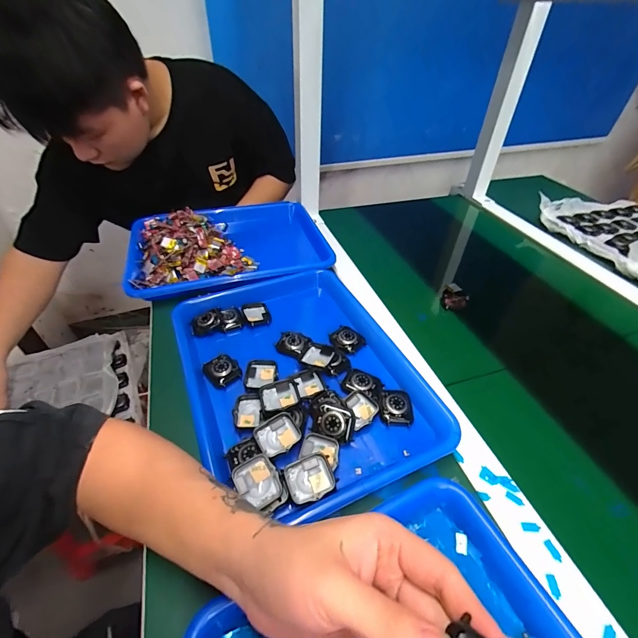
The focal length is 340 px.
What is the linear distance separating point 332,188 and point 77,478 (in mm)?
1367

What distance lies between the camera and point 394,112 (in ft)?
3.595

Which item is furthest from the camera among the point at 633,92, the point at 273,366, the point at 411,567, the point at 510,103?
the point at 633,92

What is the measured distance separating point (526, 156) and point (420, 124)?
1.984ft

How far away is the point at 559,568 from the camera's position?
285 mm

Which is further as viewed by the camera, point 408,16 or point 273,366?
point 408,16

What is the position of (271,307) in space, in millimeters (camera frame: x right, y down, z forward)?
(-72, -17, 518)

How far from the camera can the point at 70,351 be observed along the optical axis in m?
0.803

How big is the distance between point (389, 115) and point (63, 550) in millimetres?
1465

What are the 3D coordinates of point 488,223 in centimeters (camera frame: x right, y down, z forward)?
(41.1, -23.2, 82.7)

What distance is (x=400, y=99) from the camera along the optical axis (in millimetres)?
1046

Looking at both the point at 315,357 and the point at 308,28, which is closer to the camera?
the point at 315,357

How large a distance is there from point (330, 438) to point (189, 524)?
0.152 metres

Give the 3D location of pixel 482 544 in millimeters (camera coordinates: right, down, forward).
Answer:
(137, 189, 285)

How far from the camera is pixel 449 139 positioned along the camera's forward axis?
1.270m

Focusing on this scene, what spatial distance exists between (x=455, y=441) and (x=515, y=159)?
155.4 cm

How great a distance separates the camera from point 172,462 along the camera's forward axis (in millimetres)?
278

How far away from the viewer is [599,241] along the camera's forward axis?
2.150 ft

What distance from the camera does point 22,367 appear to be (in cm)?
78.1

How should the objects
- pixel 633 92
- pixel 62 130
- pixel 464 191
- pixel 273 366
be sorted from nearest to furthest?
pixel 273 366, pixel 62 130, pixel 464 191, pixel 633 92

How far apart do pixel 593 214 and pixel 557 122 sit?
837 millimetres

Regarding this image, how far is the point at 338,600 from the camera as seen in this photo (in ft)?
0.548

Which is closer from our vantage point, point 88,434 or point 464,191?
point 88,434
